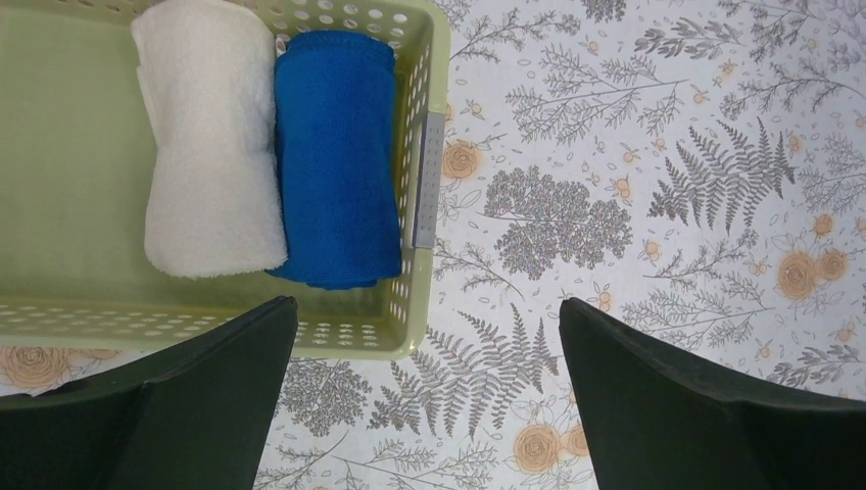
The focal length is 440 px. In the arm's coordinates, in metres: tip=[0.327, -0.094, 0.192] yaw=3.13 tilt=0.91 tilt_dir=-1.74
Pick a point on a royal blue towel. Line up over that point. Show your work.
Royal blue towel: at (337, 153)
Where the gripper would land: (382, 281)
Offset right in the image ≈ -0.033 m
Offset up in the image ≈ 0.079 m
Image right, in the arm's axes = (cos(yaw), sin(yaw)) = (cos(3.13), sin(3.13)) = (-1.000, 0.012)
Image up, in the arm's axes = (-sin(yaw), cos(yaw)) = (-0.012, -1.000)
Move = offset right · image right + offset up · image up = -0.033 · (-1.000, 0.012) + 0.079 · (-0.012, -1.000) = (0.032, -0.079) m
Target = tip + move = (0.327, -0.094) + (0.032, -0.079) = (0.359, -0.173) m
Length of the move = √(0.032² + (-0.079)²) = 0.085 m
Lined up before the move (within 0.02 m)? 0.085 ≥ 0.02, so no
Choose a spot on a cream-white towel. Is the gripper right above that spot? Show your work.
Cream-white towel: at (209, 143)
Where the gripper would land: (382, 281)
Offset right in the image ≈ -0.104 m
Offset up in the image ≈ 0.082 m
Image right, in the arm's axes = (cos(yaw), sin(yaw)) = (cos(3.13), sin(3.13)) = (-1.000, 0.012)
Image up, in the arm's axes = (-sin(yaw), cos(yaw)) = (-0.012, -1.000)
Move = offset right · image right + offset up · image up = -0.104 · (-1.000, 0.012) + 0.082 · (-0.012, -1.000) = (0.103, -0.083) m
Target = tip + move = (0.327, -0.094) + (0.103, -0.083) = (0.430, -0.177) m
Length of the move = √(0.103² + (-0.083)²) = 0.132 m
Lined up (within 0.02 m)? 0.132 ≥ 0.02, so no
